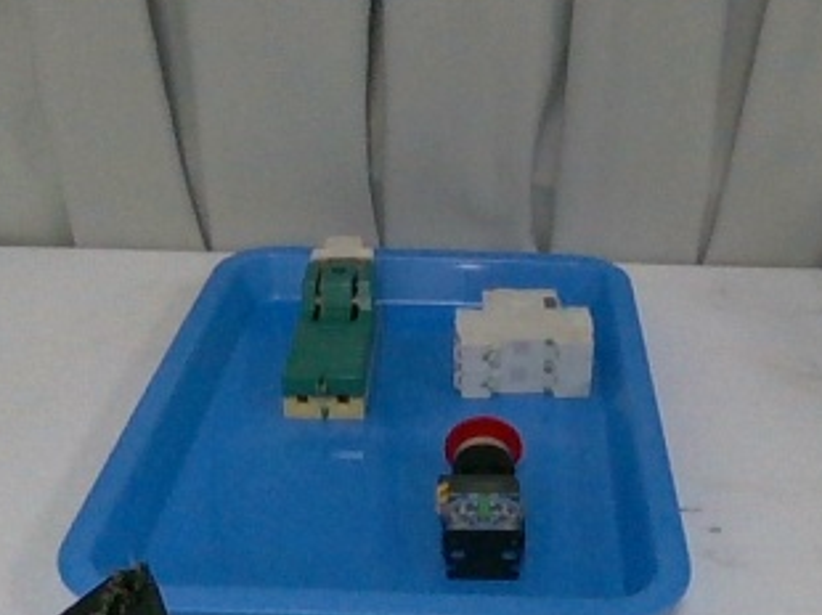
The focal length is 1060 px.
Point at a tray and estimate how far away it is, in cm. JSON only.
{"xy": [239, 504], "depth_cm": 50.9}
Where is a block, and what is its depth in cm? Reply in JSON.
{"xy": [521, 348], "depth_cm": 58.2}
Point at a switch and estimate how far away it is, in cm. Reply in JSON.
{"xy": [330, 359], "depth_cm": 57.2}
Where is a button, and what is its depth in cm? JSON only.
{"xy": [483, 494], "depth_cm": 47.1}
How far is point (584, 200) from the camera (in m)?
0.700
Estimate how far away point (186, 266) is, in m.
0.734
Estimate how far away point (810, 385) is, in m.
0.613
